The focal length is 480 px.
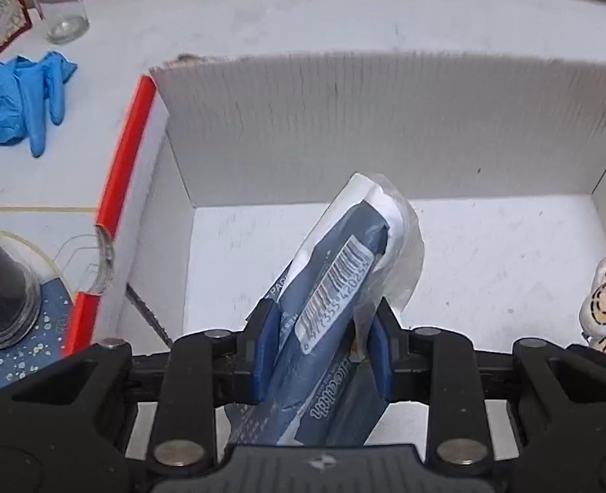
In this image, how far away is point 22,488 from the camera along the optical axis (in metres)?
0.05

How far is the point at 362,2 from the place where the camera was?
1.431ft

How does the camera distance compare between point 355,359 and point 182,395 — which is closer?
point 182,395

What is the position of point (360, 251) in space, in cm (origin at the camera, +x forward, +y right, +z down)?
(12.8, 1.5, 0.1)

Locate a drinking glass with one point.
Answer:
(59, 4)

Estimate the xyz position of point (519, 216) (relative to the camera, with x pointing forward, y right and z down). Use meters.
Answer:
(0.290, 0.140, -0.017)

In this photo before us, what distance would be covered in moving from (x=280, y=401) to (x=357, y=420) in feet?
0.10

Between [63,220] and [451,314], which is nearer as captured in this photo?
[451,314]

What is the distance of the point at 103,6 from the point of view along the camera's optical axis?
46.9 centimetres

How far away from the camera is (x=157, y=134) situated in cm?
22.1

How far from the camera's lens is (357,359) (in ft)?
0.45

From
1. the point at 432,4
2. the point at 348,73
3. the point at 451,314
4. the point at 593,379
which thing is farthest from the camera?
the point at 432,4

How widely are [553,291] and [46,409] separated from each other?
27.1 centimetres

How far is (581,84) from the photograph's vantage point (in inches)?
8.65

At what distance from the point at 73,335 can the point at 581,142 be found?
28.3 centimetres

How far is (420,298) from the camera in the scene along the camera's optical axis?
0.875ft

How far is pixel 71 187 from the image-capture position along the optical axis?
326 millimetres

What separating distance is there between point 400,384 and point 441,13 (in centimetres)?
42.9
